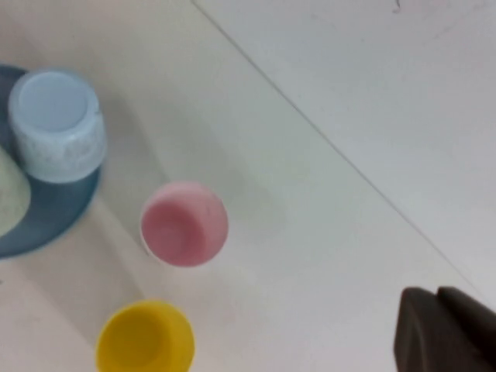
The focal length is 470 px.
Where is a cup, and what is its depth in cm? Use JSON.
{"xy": [147, 337], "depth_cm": 43.4}
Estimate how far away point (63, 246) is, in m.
0.44
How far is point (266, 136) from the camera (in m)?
0.54
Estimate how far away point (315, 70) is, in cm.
58.3
